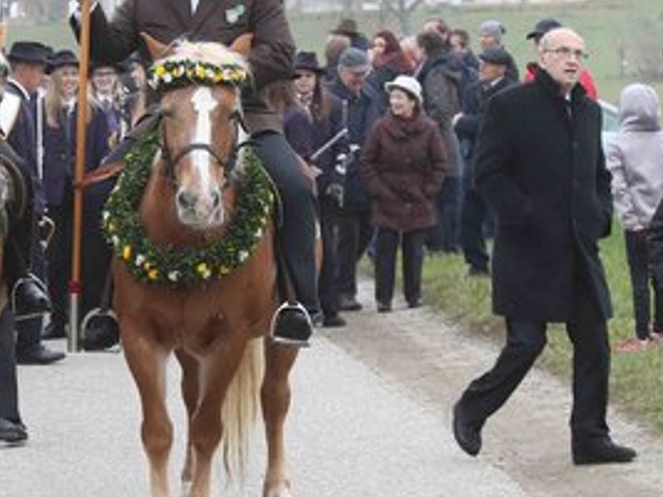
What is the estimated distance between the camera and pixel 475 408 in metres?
13.0

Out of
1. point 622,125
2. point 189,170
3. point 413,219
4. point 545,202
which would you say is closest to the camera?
point 189,170

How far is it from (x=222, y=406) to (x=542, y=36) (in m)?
3.80

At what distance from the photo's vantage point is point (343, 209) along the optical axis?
22.4 metres

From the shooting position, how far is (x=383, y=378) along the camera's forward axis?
1706 cm

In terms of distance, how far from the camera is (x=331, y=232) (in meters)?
23.2

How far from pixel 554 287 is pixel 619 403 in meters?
2.44

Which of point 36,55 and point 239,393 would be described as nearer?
point 239,393

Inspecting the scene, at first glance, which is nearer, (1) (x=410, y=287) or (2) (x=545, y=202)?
(2) (x=545, y=202)

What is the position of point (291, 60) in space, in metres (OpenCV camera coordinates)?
(-0.18, -0.85, 10.97)

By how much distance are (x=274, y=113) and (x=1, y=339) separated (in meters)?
3.37

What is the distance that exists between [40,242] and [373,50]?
1183 centimetres

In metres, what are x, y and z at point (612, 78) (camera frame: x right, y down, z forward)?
(7.58, -4.60, 65.37)

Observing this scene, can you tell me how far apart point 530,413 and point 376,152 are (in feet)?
22.8

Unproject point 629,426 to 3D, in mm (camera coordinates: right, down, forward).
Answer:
(1752, 1043, 14339)

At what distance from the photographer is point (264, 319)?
10.8 metres

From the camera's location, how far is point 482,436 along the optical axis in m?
14.2

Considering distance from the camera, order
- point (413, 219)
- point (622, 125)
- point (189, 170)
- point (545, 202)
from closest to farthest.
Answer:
point (189, 170), point (545, 202), point (622, 125), point (413, 219)

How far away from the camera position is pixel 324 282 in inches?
824

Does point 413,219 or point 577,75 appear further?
point 413,219

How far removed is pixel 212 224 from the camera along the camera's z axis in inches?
388

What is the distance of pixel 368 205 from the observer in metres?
22.5

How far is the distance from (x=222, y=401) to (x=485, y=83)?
42.2 feet
